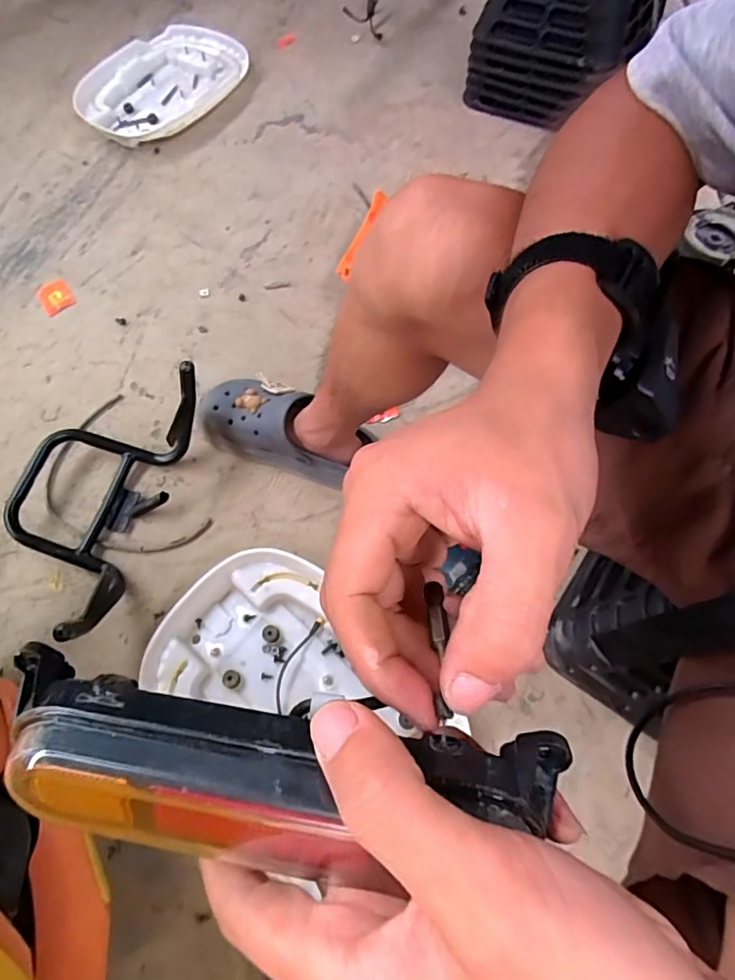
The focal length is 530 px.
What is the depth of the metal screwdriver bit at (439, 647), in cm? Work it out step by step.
Edge pixels: (433, 581), (447, 722)
Actual size ≈ 4.6 cm
Size in pixels = √((447 - 433)² + (722 - 581)²) = 142 px
Depth = focal length × actual size / size in pixels = 530 × 4.6 / 142 = 17.2 cm
